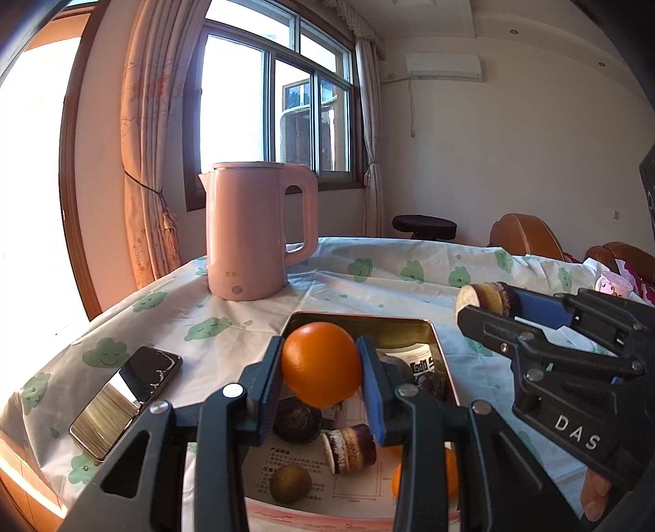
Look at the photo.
The open tin at <434, 336> lies at a distance from the pink kettle at <256, 229> of about 11.0 inches.
The estimated depth of the white tablecloth at <254, 326> from the camera is 12.4 inches.
Relative to the camera, the open tin at <434, 336> sits at a depth of 8.5 inches.
For the round brownish-green fruit at <290, 482> versus pixel <345, 179>, the deeper object is pixel <345, 179>.
